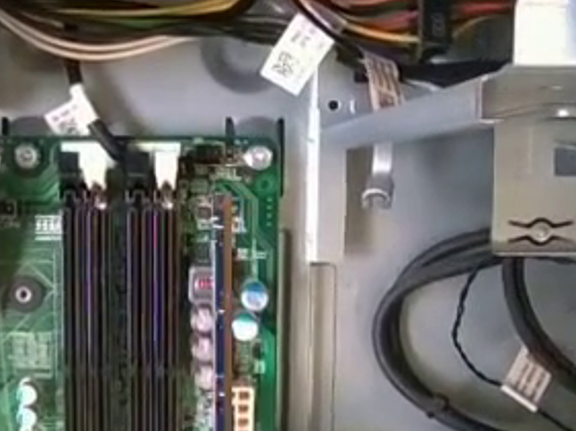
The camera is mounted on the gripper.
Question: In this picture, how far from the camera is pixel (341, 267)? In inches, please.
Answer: About 10.9 inches.

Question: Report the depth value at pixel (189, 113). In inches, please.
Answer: About 10.3 inches.

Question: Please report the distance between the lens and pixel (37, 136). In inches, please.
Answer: About 9.7 inches.

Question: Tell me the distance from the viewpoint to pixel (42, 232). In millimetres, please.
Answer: About 247 millimetres.

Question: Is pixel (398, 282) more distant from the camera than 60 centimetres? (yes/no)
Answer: No.

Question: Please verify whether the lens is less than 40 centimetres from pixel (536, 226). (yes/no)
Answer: Yes.

